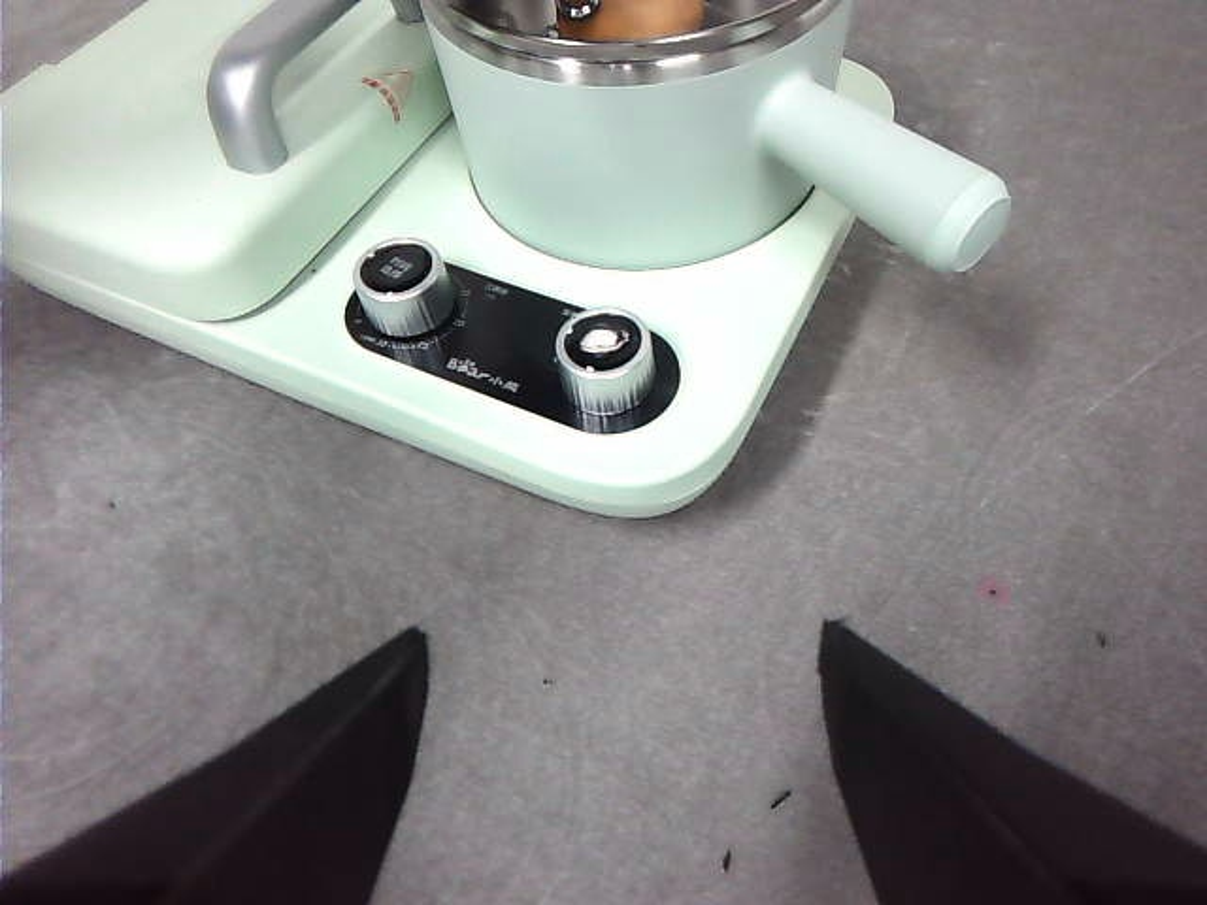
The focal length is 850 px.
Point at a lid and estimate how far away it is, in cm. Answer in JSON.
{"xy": [538, 38], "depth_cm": 26.4}
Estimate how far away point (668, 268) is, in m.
0.33
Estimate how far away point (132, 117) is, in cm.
35.5
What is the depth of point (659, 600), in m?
0.32
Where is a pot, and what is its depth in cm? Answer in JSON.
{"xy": [655, 151], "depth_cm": 28.7}
